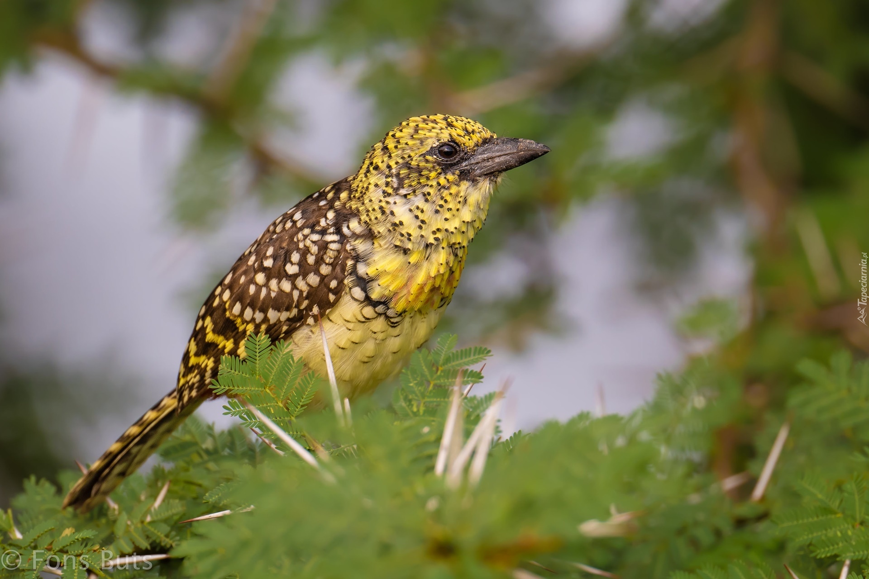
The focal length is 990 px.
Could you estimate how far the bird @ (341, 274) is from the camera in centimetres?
26.6 centimetres.
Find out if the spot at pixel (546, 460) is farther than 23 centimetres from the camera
No.
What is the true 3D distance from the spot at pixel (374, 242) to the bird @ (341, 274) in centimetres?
1.3 centimetres.
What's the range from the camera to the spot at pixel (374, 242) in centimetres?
26.9 centimetres.
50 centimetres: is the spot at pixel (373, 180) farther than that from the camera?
No.
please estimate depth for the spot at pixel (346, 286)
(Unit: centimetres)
26.5 centimetres.
